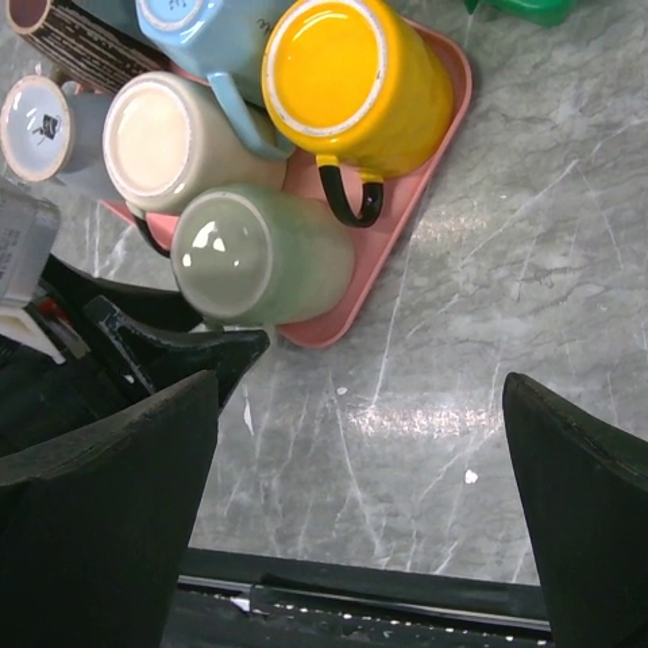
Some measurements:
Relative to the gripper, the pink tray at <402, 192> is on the right.
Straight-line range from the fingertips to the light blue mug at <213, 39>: 22 centimetres.
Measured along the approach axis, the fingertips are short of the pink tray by 21 centimetres.
